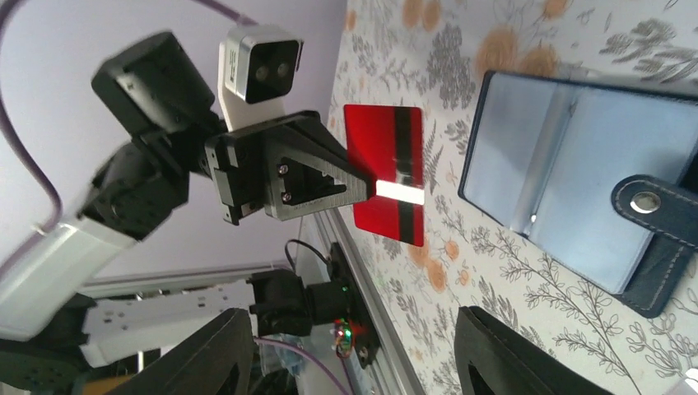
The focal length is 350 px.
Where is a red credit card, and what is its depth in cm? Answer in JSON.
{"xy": [383, 127], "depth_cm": 20.1}
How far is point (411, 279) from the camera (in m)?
0.389
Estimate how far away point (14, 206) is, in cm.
60.8
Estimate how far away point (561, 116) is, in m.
0.203
